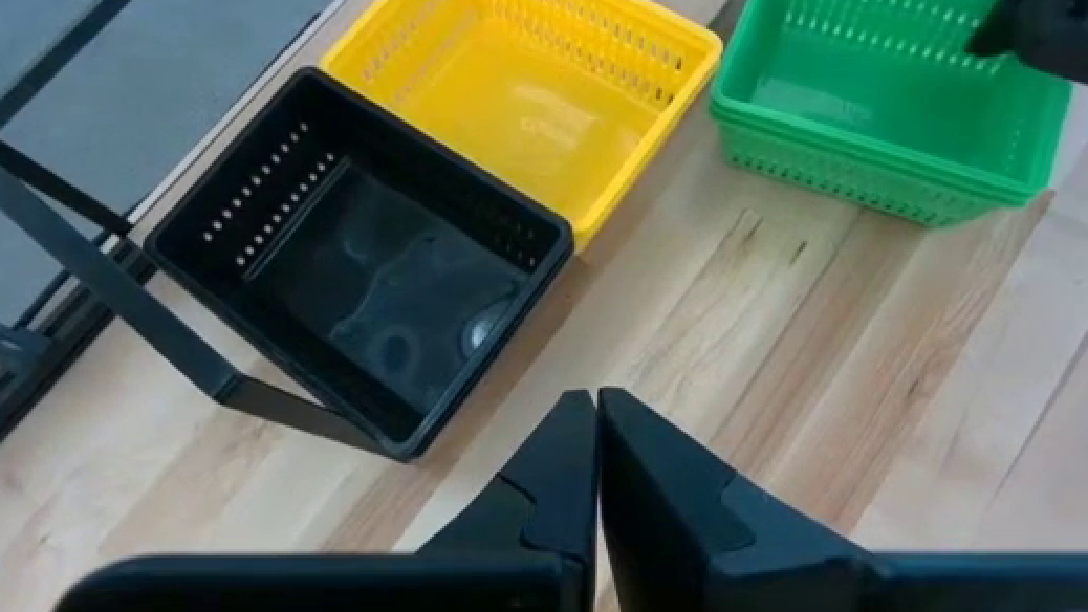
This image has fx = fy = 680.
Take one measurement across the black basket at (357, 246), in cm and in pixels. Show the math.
True size ≈ 11.5 cm
Opposite edges: (273, 360), (443, 146)
Size in the image = √((443 − 273)² + (360 − 146)²) = 273 px
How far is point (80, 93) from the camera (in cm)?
160.1
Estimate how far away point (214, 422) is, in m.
0.383
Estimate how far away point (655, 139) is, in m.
0.294
